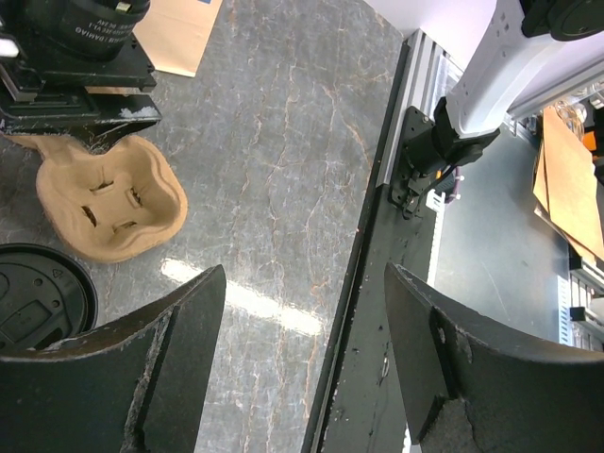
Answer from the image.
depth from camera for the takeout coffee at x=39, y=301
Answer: ~0.230 m
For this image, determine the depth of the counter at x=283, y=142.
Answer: ~0.489 m
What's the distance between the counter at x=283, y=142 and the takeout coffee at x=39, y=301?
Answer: ~0.333 m
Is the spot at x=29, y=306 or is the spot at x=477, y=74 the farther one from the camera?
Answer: The spot at x=477, y=74
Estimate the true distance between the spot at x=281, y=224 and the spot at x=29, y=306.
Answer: ~0.273 m
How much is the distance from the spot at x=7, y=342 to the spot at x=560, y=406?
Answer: ~0.273 m
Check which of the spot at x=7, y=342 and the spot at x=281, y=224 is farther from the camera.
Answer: The spot at x=281, y=224
